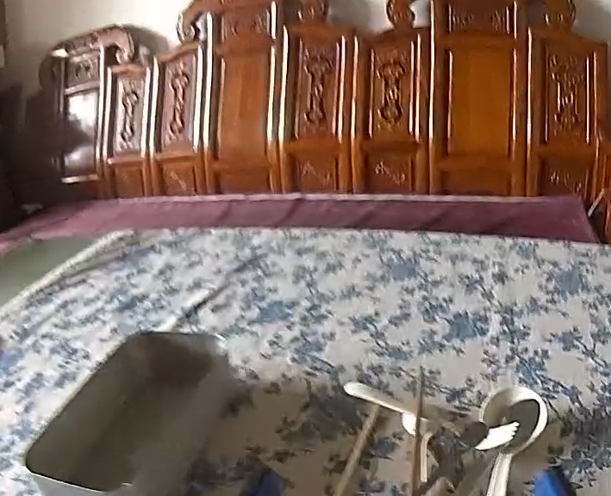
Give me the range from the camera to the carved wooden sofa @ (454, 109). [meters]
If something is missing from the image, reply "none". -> 1.38 m
